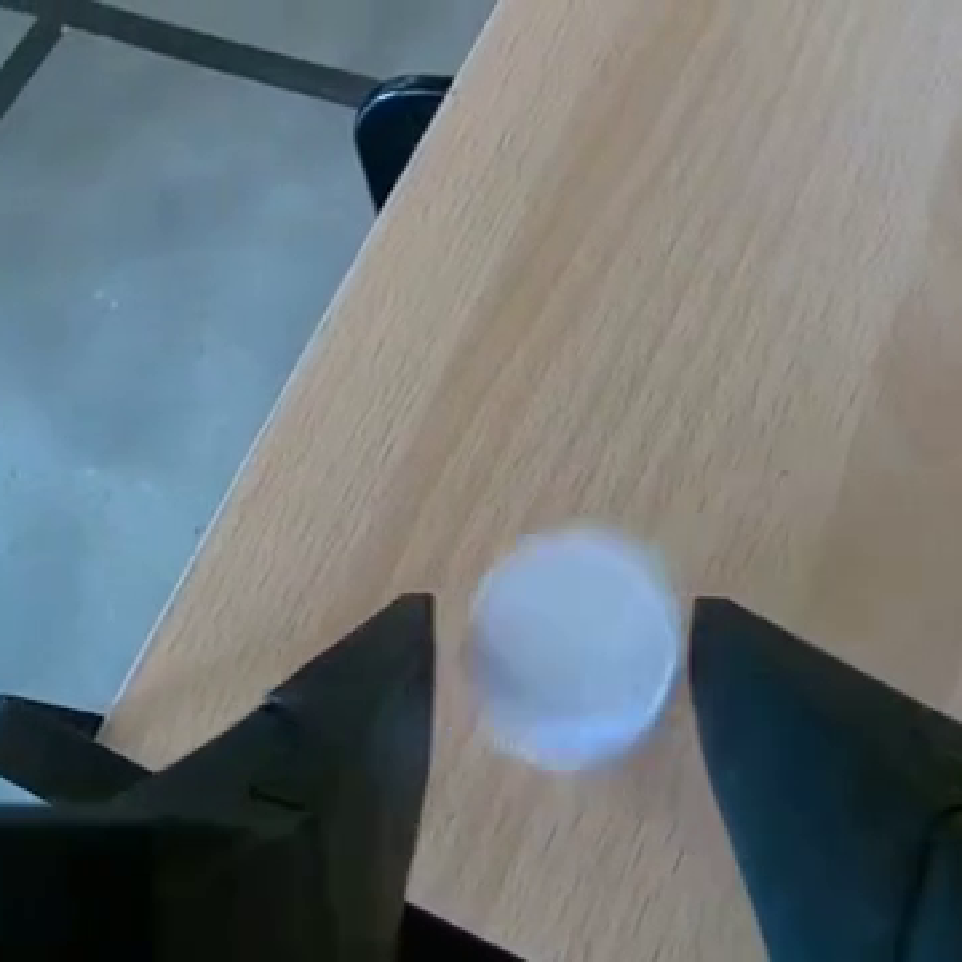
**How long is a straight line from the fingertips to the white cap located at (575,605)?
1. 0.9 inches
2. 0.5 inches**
2

